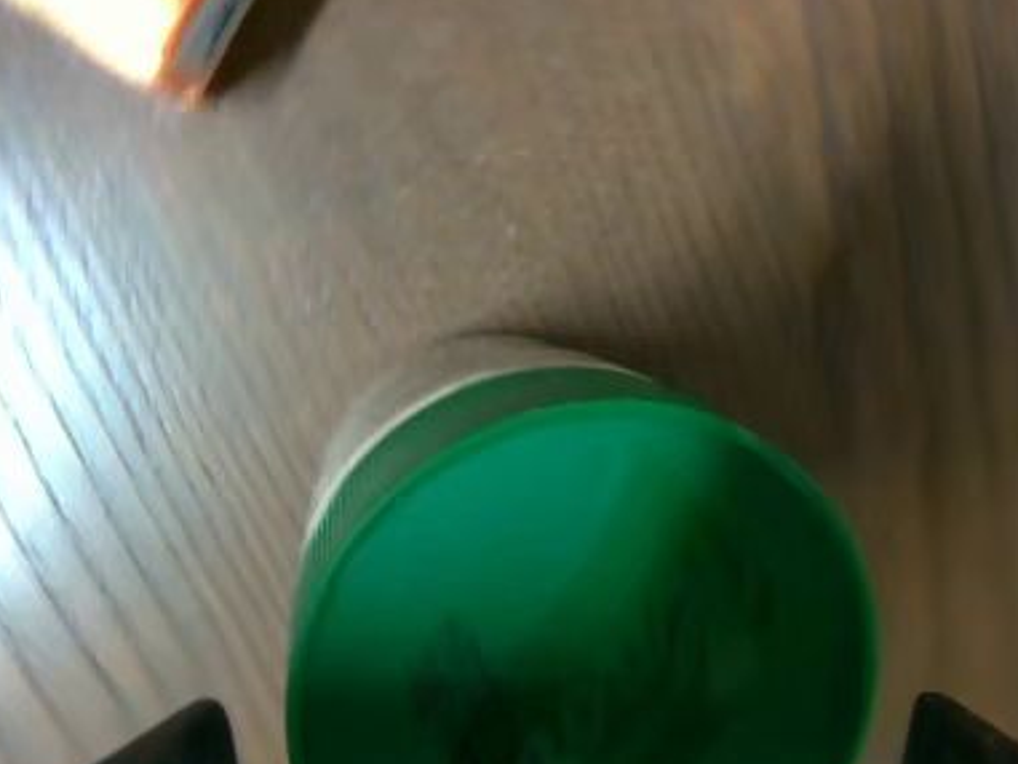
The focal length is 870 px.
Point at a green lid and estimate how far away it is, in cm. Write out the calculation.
Location: (581, 669)
Endpoints: (292, 655), (875, 655)
Apparent span = 875 - 292 = 583 px
Actual span ≈ 6.3 cm
Distance = focal length * actual span / apparent span = 870 * 6.3 / 583 = 9.4 cm
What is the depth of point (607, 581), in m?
0.09
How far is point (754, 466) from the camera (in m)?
0.09
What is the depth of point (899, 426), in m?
0.19
